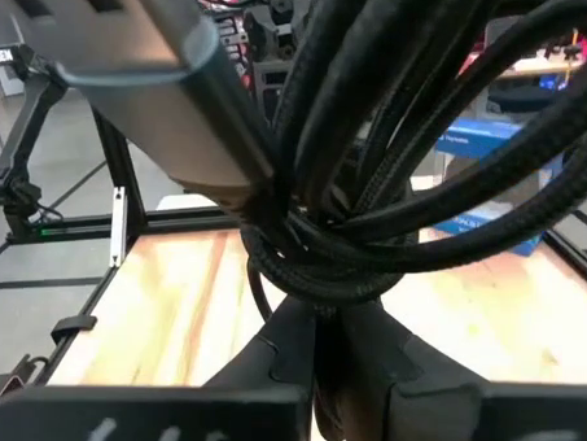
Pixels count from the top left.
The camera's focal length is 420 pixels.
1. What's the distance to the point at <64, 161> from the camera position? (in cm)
397.6
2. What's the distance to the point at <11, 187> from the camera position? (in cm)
76.3
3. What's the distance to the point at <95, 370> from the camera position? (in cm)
51.0
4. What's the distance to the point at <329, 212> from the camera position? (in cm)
7.3
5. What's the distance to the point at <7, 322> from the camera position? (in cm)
191.9
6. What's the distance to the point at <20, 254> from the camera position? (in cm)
250.2
